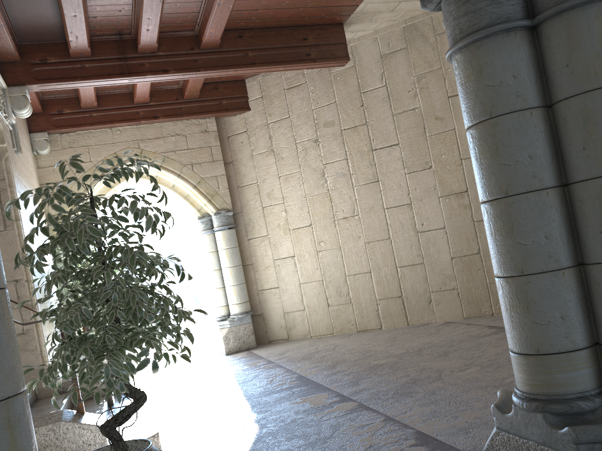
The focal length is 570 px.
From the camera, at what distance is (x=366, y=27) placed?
6286mm

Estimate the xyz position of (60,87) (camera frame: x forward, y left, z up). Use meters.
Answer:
(5.21, 2.18, 1.25)

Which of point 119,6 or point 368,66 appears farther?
point 368,66

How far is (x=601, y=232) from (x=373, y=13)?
495cm

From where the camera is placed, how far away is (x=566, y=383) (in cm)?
157

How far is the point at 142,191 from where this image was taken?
863 centimetres

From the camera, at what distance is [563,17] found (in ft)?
5.10

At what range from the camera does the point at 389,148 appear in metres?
6.41

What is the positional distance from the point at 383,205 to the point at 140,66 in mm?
2956

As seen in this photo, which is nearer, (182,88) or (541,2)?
(541,2)

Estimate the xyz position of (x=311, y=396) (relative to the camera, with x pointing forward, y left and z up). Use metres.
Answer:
(4.03, -0.07, -1.23)

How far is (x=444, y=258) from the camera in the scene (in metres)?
6.17

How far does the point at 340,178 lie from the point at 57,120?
3290mm

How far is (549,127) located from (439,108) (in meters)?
4.69

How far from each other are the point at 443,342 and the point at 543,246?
12.0ft

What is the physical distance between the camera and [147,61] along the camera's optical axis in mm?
5376

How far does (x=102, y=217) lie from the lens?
8.51 feet

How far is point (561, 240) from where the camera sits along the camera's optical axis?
5.22ft

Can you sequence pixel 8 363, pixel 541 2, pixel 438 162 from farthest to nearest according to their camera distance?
pixel 438 162 > pixel 541 2 > pixel 8 363

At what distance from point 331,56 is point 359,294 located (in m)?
2.68

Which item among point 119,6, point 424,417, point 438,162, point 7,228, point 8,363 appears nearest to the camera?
point 8,363

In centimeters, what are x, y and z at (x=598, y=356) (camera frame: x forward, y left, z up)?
(160, -85, -38)

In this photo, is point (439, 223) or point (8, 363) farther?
point (439, 223)
